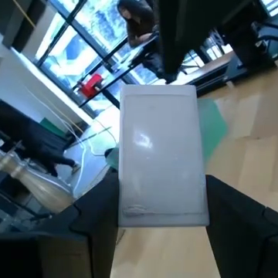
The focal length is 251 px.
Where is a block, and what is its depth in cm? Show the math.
Position in the image: (163, 155)
Endpoints: (161, 85), (163, 226)
Span in pixels = sqrt((163 - 161)^2 + (226 - 85)^2) = 141 px
True span: about 6.1 cm
Distance = focal length * true span / span in pixels = 251 * 6.1 / 141 = 10.9 cm
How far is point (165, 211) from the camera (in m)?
0.094
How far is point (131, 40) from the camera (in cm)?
297.6
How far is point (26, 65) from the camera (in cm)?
490.6
